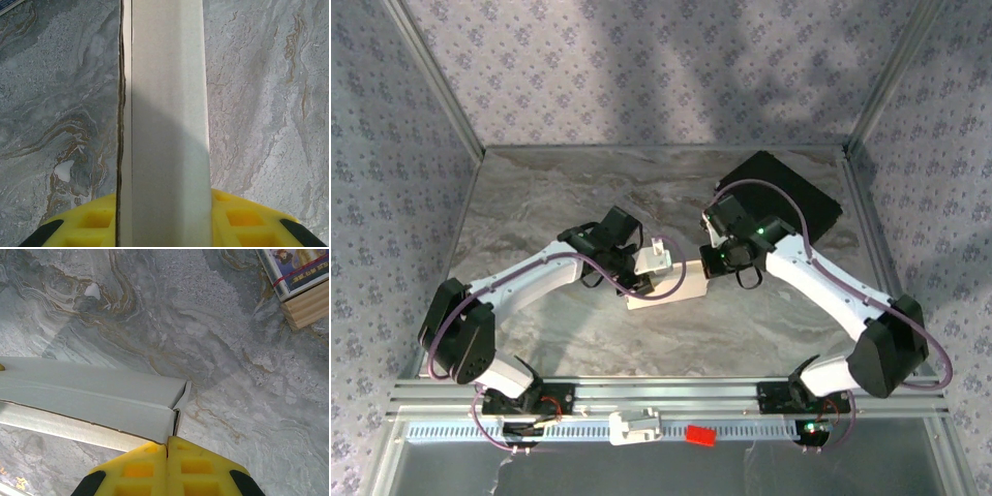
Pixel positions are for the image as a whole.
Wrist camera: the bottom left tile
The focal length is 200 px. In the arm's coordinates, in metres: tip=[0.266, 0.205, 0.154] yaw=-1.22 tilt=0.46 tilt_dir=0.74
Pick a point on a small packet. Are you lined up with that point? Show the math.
Small packet: pixel (301, 285)
Where the gripper would land: (188, 400)
Error right in the picture ≈ 0.109 m
Error up in the picture ≈ 0.114 m
Picture right, in the arm's axes = (cos(yaw), sin(yaw)) = (cos(-1.22), sin(-1.22)) = (0.344, -0.939)
Picture up, in the arm's axes = (-sin(yaw), cos(yaw)) = (0.939, 0.344)
Move = error right × picture right + error up × picture up = 0.109 × (0.344, -0.939) + 0.114 × (0.939, 0.344) = (0.145, -0.063) m
New position = tip + move = (0.266, 0.205) + (0.145, -0.063) = (0.411, 0.142) m
Length of the move = √(0.145² + (-0.063)²) = 0.158 m
Lined up (within 0.02 m)? 0.158 ≥ 0.02, so no
